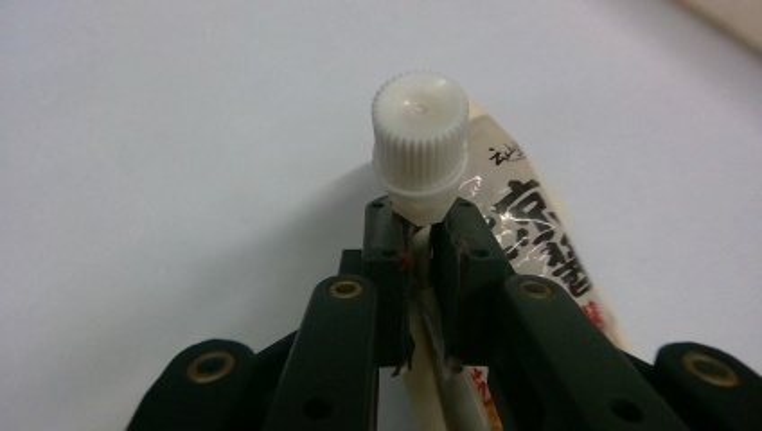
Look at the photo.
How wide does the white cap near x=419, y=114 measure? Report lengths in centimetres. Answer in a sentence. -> The white cap near x=419, y=114 is roughly 1.8 centimetres across.
